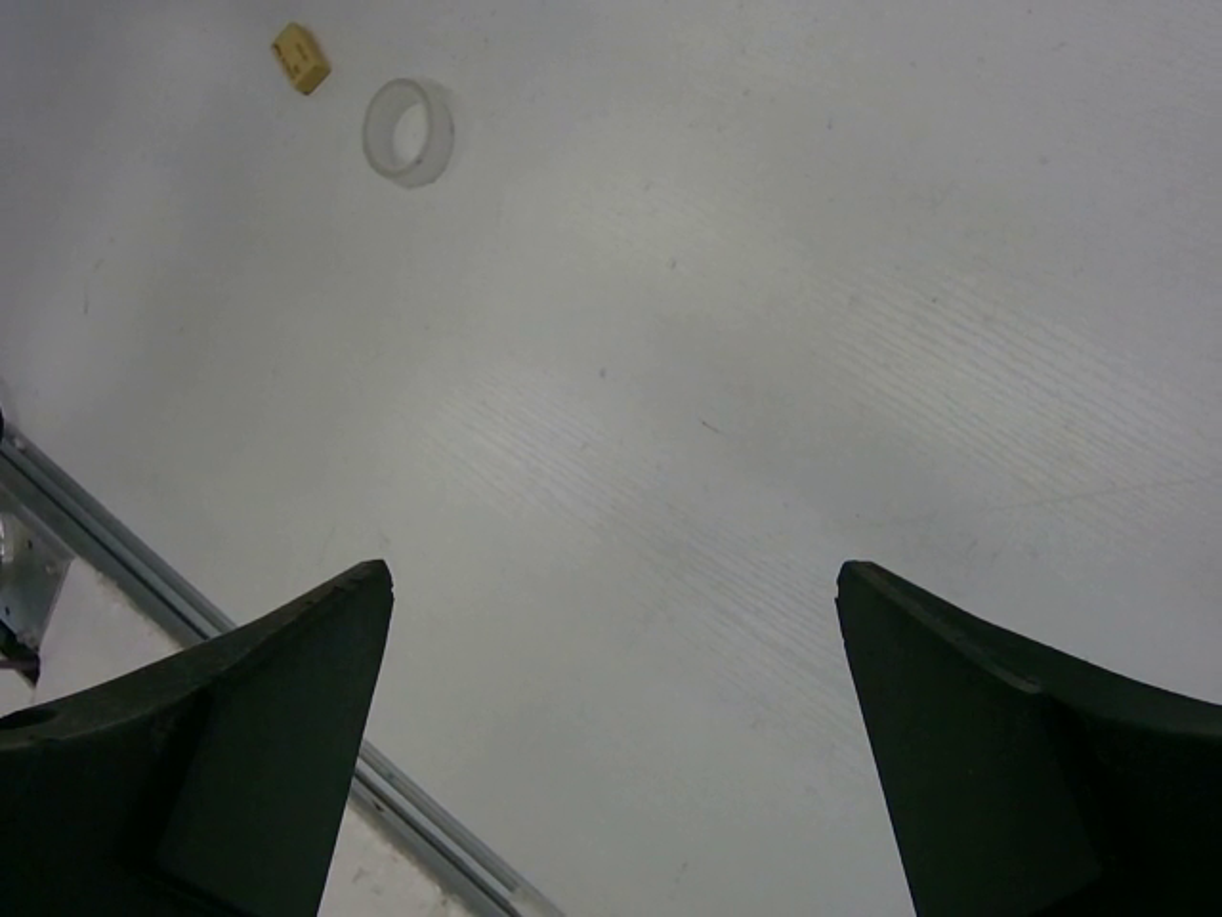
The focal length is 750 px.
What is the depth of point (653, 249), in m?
0.372
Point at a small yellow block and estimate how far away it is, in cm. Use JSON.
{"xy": [302, 62], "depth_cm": 43.1}
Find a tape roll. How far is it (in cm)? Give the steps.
Position in the image: (396, 96)
Edges: (408, 81), (408, 186)
Size in pixels = 186 − 81 = 105 px
Actual size ≈ 5.6 cm
Distance = focal length × actual size ÷ size in pixels = 750 × 5.6 ÷ 105 = 40.0 cm
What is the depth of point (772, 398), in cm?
35.5
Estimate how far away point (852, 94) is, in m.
0.335
